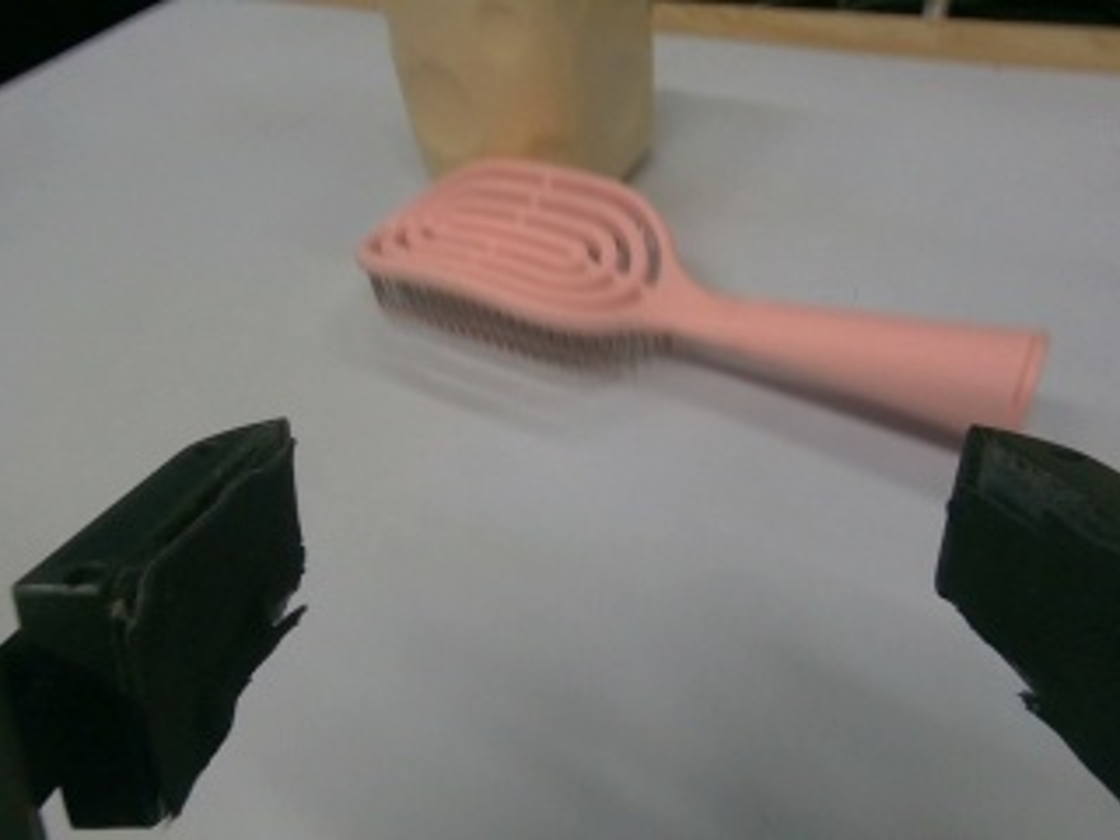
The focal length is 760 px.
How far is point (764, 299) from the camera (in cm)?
26.8
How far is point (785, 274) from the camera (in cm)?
27.5
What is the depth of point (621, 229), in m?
0.255
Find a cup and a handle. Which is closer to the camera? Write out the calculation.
Cup: at (523, 71), depth ≈ 26.0 cm
Handle: at (946, 376), depth ≈ 19.8 cm
Comparison: 19.8 < 26.0
Closer: handle
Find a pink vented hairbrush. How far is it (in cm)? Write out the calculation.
Location: (523, 253)
Edges: (395, 217), (1031, 399)
Span in pixels = √((1031 − 395)² + (399 − 217)²) = 662 px
Physical span ≈ 21.3 cm
Distance = focal length × physical span ÷ span in pixels = 760 × 21.3 ÷ 662 = 24.5 cm
